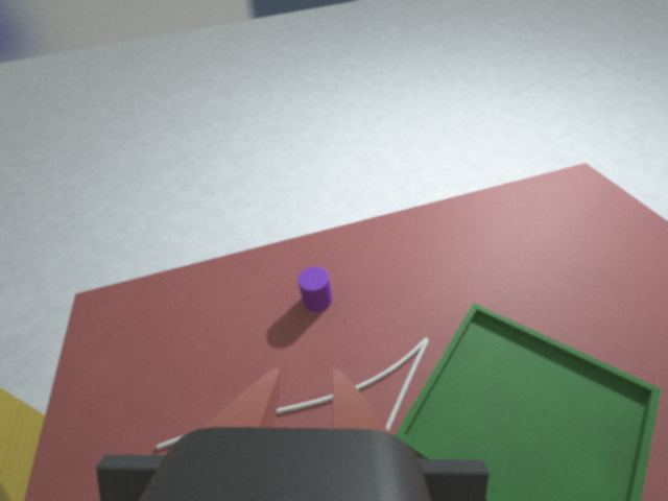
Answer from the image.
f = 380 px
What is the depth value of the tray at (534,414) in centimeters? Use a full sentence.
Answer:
As far as I can tell, the tray at (534,414) is 40.0 centimetres from the camera.
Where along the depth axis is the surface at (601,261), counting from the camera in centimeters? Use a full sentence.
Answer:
The surface at (601,261) appears at a camera distance of 53.6 centimetres.
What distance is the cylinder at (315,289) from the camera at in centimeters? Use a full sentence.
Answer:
As far as I can tell, the cylinder at (315,289) is 48.3 centimetres from the camera.
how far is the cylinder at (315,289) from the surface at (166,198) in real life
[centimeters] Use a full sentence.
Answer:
The surface at (166,198) and the cylinder at (315,289) are 165.5 centimetres apart.
